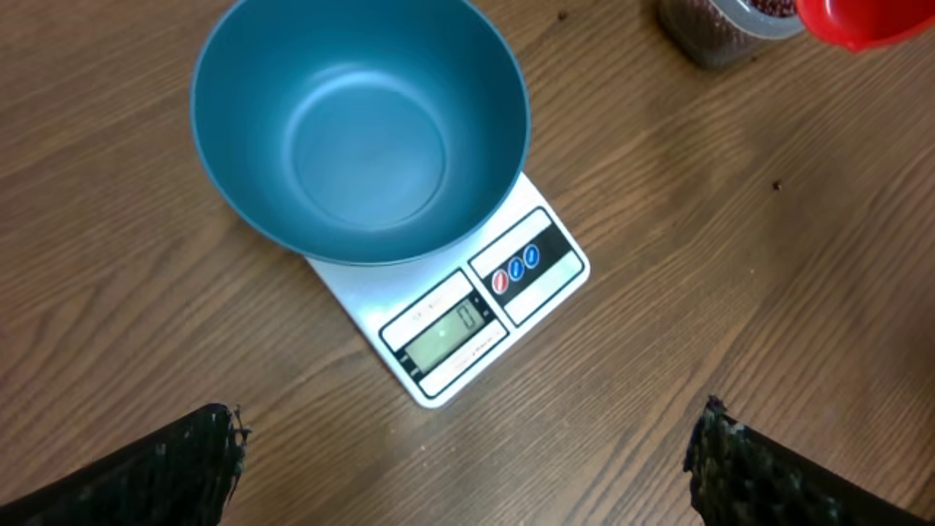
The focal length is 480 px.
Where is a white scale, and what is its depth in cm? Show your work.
Position in the image: (443, 309)
Edge pixels: (367, 338), (547, 203)
Size in pixels = √((547 - 367)² + (338 - 203)²) = 225 px
Physical size ≈ 15.1 cm
Depth = focal length · physical size / size in pixels = 480 · 15.1 / 225 = 32.2 cm
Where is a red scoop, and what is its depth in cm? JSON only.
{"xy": [858, 24], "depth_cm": 22.0}
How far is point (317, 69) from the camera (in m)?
0.291
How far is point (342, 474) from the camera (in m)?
0.292
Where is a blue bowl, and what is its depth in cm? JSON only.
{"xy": [361, 97], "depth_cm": 30.3}
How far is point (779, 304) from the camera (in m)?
0.373
